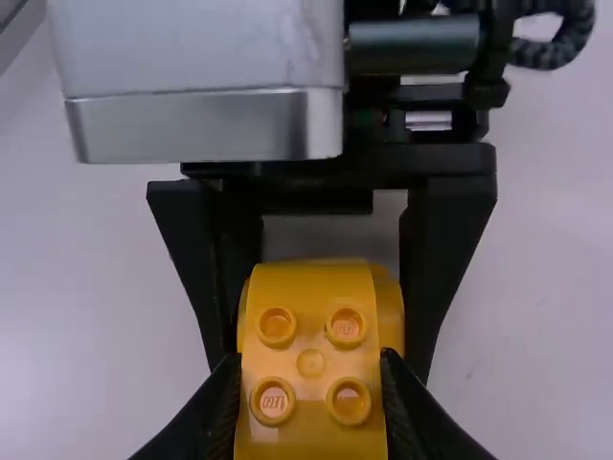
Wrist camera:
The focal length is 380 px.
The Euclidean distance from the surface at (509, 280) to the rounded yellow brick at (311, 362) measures 11.2 cm.
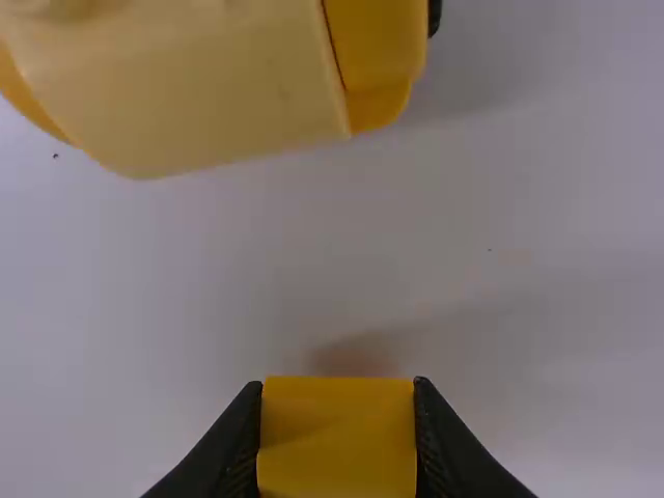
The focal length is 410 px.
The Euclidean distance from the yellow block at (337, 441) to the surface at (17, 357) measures 9.1 cm.
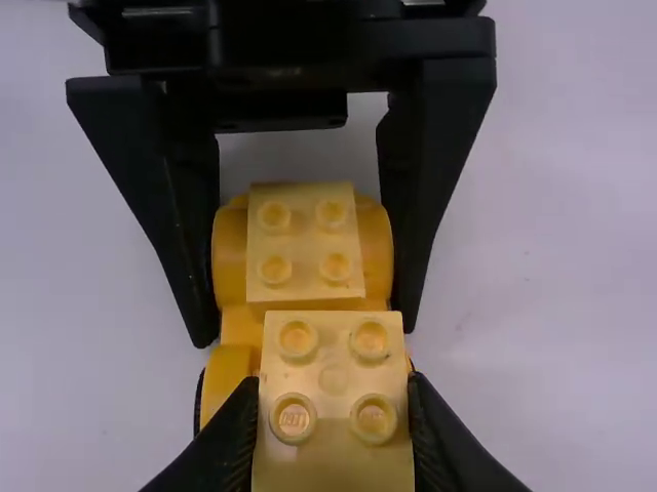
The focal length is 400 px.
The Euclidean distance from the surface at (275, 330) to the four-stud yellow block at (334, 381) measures 1.7 cm.
